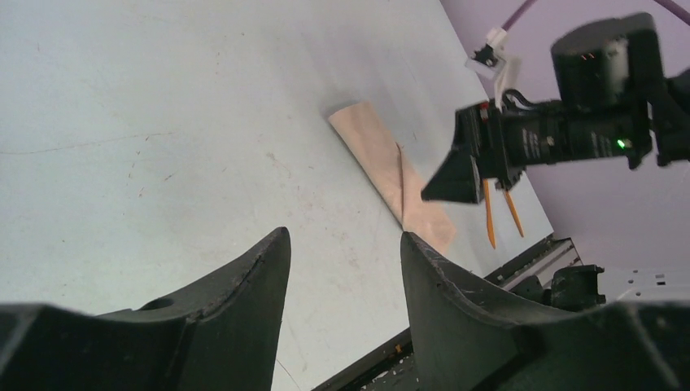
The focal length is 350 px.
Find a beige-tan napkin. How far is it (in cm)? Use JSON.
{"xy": [355, 121], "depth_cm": 54.3}
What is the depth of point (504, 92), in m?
0.362
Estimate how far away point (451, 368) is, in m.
0.075
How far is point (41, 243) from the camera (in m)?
0.288
